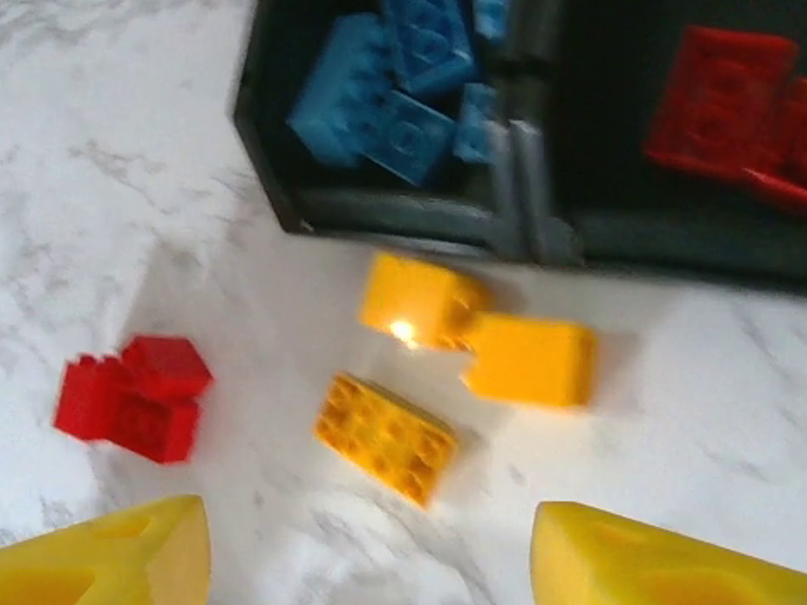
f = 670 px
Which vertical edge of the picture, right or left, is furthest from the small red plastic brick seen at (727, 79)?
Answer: left
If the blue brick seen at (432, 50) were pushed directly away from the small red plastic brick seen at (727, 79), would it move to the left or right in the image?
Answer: left
